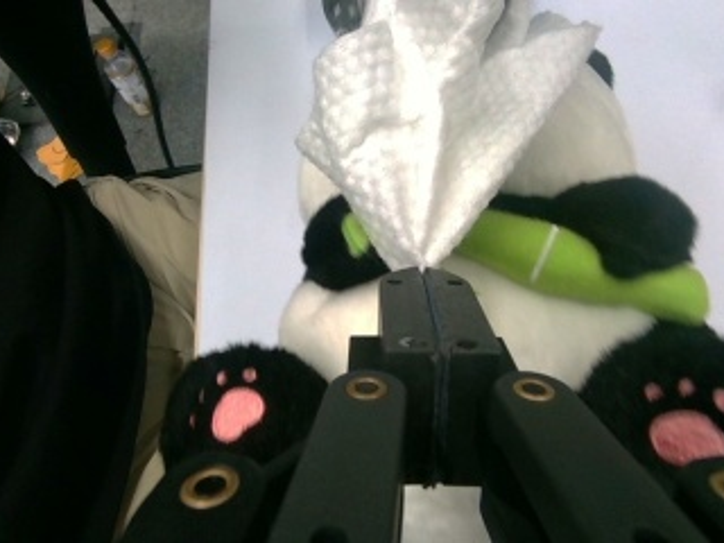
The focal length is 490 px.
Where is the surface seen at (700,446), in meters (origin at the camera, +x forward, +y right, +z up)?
(0.078, 0.055, -0.029)

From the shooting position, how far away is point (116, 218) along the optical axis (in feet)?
1.329

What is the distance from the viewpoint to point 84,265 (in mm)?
348

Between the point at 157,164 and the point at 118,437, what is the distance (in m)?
1.003

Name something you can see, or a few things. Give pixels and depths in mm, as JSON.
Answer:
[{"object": "white tissue", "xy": [444, 125], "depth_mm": 99}]

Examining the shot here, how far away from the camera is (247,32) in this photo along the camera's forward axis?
35.3 cm

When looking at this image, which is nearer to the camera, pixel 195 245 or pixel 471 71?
pixel 471 71

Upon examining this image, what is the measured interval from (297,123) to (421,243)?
234mm

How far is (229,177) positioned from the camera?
0.299 m

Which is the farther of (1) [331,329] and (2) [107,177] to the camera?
(2) [107,177]

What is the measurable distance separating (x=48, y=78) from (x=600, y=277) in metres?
0.526

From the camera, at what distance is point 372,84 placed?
0.104 m

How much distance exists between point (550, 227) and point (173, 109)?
4.350 feet

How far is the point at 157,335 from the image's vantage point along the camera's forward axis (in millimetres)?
384

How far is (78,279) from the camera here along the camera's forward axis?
338mm

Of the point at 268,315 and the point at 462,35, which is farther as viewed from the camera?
the point at 268,315

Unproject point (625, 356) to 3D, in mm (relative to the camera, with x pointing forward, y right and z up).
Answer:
(105, 57, -18)

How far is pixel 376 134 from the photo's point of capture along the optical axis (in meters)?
0.104
